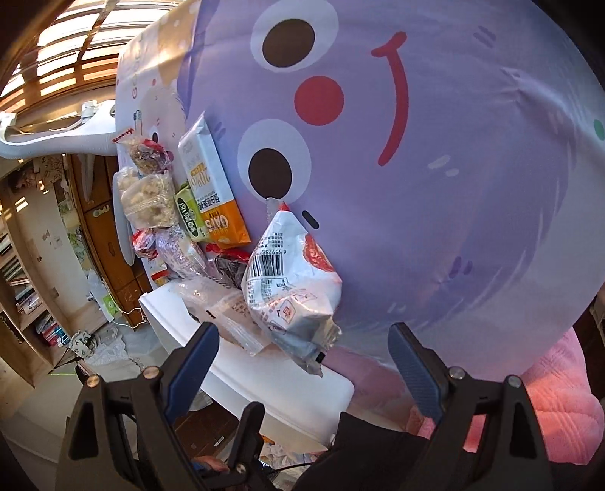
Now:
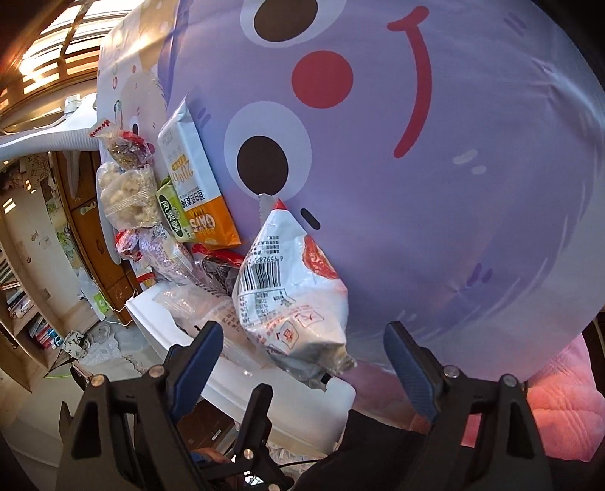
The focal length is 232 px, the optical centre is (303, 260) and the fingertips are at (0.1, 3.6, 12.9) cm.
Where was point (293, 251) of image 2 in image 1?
[295, 247]
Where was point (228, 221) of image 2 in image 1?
[240, 222]
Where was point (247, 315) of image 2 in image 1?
[253, 297]
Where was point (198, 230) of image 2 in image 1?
[212, 229]
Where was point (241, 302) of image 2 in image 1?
[249, 286]
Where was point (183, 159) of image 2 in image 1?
[201, 166]
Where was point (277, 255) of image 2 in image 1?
[281, 249]
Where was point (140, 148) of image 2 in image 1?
[160, 156]
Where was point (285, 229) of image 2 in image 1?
[288, 227]
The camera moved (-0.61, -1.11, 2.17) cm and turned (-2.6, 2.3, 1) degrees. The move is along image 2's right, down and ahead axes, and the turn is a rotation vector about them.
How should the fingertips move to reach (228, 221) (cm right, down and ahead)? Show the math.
In image 1: (240, 222)
Lens distortion: small
Corrected for the turn = (240, 222) rotated by (2.6, -2.3, -1) degrees = (229, 212)
Disparity in y = 212 - 221 = -9 px, too small to triangulate
Estimated depth ≈ 16.3 cm
Right of the camera ≈ -5.5 cm
Down from the camera ≈ -2.9 cm
From the fingertips = (right, down, depth) - fingertips = (-5.5, -2.9, 16.3) - (0.1, 3.6, 12.9) = (-5.6, -6.5, 3.4) cm
Between the fingers? no
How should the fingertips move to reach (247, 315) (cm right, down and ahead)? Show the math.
In image 1: (253, 297)
Lens distortion: small
Corrected for the turn = (253, 297) rotated by (2.6, -2.3, -1) degrees = (244, 288)
Disparity in y = 288 - 315 = -27 px
Pixels from centre = 288 - 260 = 28 px
Depth = (focal length * move down - pixels from centre * move ahead) / disparity = (232 * (-1.11) - 28 * 2.17) / (-27) = (-257.52 - 60.76) / (-27) = -318.28 / (-27) = 11.8 cm
Right of the camera ≈ -3.0 cm
Down from the camera ≈ 2.9 cm
From the fingertips = (right, down, depth) - fingertips = (-3.0, 2.9, 11.8) - (0.1, 3.6, 12.9) = (-3.1, -0.7, -1.1) cm
Between the fingers? maybe
